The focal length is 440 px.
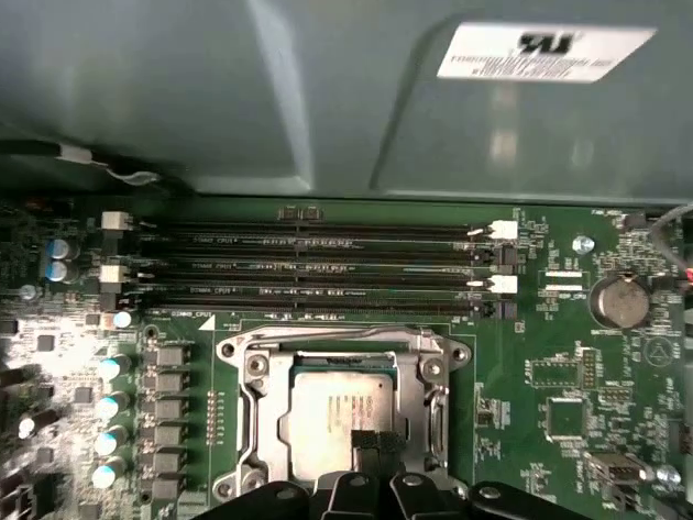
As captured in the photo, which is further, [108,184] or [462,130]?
[108,184]

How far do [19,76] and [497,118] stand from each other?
10.5 centimetres

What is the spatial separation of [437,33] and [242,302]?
133mm

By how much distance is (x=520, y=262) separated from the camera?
0.181m

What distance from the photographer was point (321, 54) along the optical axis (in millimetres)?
74

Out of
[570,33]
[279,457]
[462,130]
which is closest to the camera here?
[570,33]

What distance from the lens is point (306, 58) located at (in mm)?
76

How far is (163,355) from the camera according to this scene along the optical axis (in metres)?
0.168

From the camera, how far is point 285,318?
17.6 centimetres

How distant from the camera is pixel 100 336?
0.574ft

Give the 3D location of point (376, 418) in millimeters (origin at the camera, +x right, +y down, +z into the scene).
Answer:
(12, 61, 168)

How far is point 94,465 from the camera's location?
6.76 inches

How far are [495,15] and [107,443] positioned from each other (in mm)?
186

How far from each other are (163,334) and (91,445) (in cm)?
5.3

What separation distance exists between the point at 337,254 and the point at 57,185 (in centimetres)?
11.4

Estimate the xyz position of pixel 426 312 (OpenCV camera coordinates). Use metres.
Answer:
(0.032, 0.021, 0.177)

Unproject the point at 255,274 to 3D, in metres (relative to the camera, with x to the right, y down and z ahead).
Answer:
(-0.037, 0.006, 0.176)

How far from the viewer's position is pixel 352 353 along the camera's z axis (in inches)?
6.82

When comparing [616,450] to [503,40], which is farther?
[616,450]

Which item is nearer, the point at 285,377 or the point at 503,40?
the point at 503,40

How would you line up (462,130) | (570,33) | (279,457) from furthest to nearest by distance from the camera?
(279,457) → (462,130) → (570,33)

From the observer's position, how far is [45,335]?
0.174 meters

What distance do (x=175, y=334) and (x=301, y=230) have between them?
0.067 m
